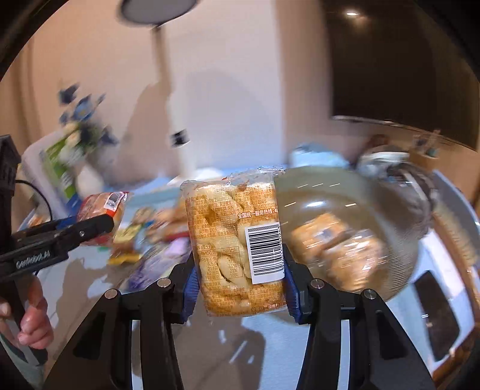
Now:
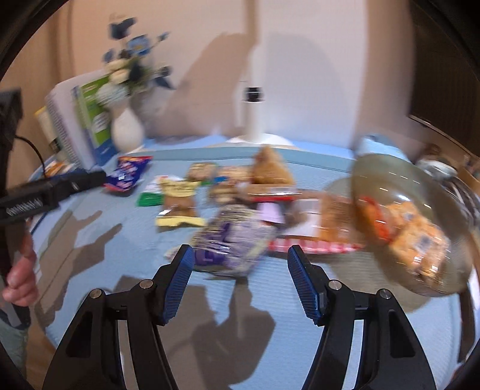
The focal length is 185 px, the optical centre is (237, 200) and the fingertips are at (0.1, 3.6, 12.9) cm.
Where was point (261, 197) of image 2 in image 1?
[172, 236]
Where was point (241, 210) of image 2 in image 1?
[156, 249]
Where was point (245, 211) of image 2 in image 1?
[158, 249]
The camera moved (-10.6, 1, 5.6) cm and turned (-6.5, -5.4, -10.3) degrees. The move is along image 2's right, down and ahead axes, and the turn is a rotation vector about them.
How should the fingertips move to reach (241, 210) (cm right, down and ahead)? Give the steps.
In image 1: (156, 249)
Lens distortion: too large to triangulate
Depth ≈ 20.3 cm
Right of the camera = (x - centre x) * depth / focal length = (241 - 237) * 20.3 / 185 = 0.4 cm
Down from the camera = (y - centre y) * depth / focal length = (210 - 200) * 20.3 / 185 = 1.1 cm
Offset = (right, down, depth) - fingertips = (0.4, 1.1, 20.3) - (0.1, 3.6, 12.9) = (0.3, -2.5, 7.4) cm
Is that point where the fingertips would close? no
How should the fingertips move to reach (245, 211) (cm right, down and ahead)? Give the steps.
In image 1: (158, 249)
Lens distortion: too large to triangulate
Depth ≈ 20.3 cm
Right of the camera = (x - centre x) * depth / focal length = (245 - 237) * 20.3 / 185 = 0.9 cm
Down from the camera = (y - centre y) * depth / focal length = (211 - 200) * 20.3 / 185 = 1.2 cm
Offset = (right, down, depth) - fingertips = (0.9, 1.2, 20.3) - (0.1, 3.6, 12.9) = (0.8, -2.4, 7.4) cm
Is that point where the fingertips would close? no
